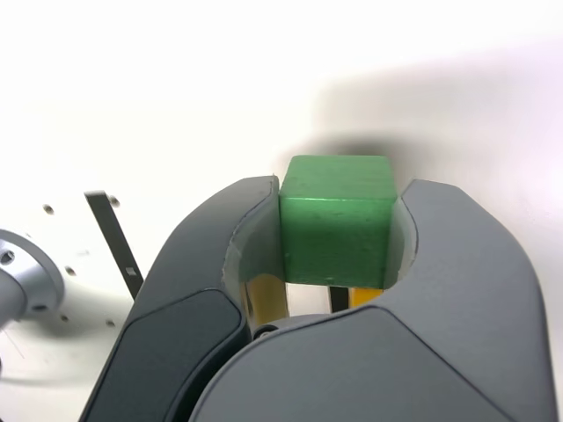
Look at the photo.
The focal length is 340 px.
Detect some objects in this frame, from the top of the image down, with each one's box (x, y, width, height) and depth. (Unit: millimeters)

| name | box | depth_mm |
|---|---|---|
| black metal strip | [84, 191, 59, 108] | 285 |
| black metal strip | [329, 287, 20, 26] | 301 |

